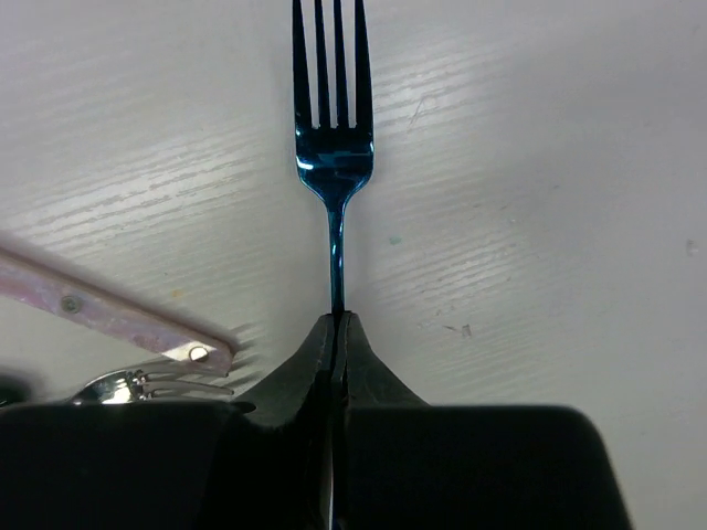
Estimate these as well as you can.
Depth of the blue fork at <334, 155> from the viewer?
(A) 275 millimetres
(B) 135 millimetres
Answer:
B
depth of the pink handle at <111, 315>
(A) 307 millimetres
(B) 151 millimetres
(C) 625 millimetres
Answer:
B
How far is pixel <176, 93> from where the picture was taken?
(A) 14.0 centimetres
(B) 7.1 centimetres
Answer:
A
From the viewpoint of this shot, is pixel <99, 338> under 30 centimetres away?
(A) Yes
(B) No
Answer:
A
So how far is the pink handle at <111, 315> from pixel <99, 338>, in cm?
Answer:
1.2 centimetres
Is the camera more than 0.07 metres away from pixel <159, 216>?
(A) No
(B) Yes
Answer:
B
